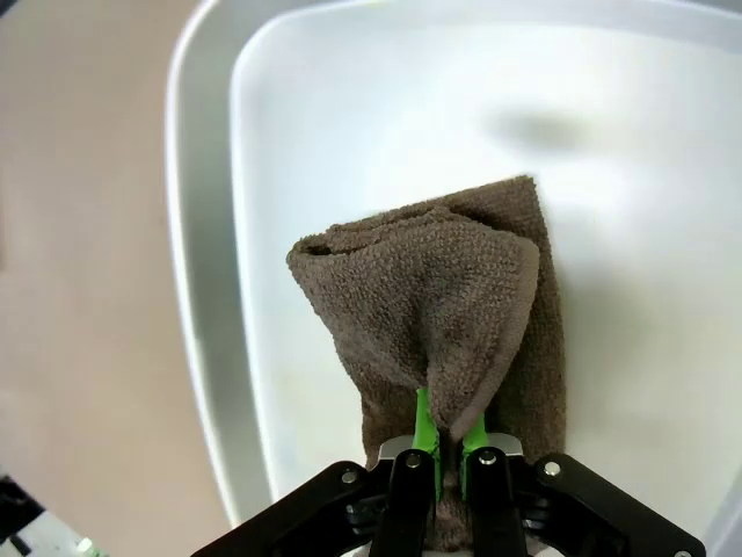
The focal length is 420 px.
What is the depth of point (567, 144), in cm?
12.7
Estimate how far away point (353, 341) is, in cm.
14.0
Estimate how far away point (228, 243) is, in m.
0.176
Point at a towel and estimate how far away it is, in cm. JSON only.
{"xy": [439, 313], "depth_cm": 12.3}
